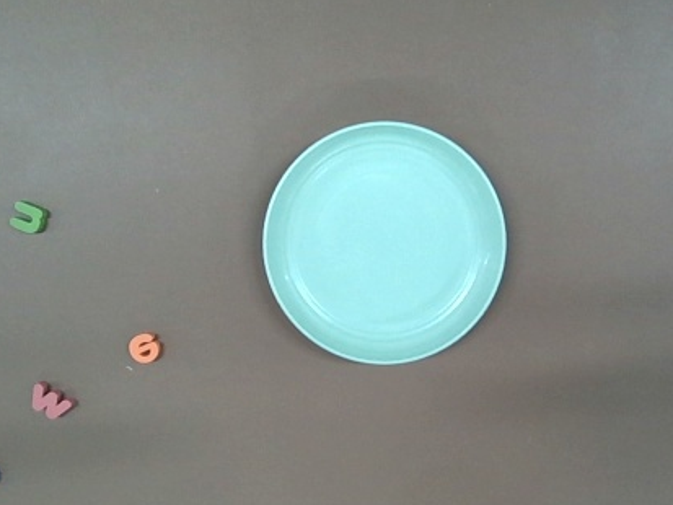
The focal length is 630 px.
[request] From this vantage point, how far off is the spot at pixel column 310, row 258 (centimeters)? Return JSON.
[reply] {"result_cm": 53.8}
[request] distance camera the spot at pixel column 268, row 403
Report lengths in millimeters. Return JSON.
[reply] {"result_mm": 563}
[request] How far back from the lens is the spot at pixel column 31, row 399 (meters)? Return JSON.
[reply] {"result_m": 0.576}
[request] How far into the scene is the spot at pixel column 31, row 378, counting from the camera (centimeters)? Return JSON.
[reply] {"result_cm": 57.4}
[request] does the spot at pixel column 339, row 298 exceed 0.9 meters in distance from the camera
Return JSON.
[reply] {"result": false}
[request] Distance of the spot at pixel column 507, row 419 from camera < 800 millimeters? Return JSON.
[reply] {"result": true}
